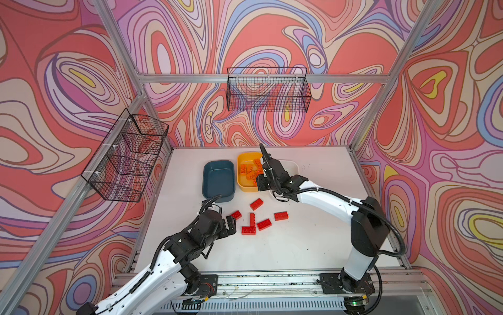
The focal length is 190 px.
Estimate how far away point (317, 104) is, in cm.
106.5
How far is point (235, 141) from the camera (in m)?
1.261
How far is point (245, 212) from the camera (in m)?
0.944
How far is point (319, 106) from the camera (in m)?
1.060
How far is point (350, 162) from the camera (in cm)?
118.6
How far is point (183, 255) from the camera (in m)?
0.512
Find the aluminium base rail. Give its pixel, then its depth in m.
(296, 290), 0.737 m
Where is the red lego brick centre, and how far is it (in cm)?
(264, 224), 89.5 cm
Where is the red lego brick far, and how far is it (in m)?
(255, 204), 0.971 m
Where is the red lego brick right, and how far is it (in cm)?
(282, 215), 92.7 cm
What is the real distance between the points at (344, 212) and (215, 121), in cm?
88.8
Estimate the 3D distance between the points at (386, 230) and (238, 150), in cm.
93.2
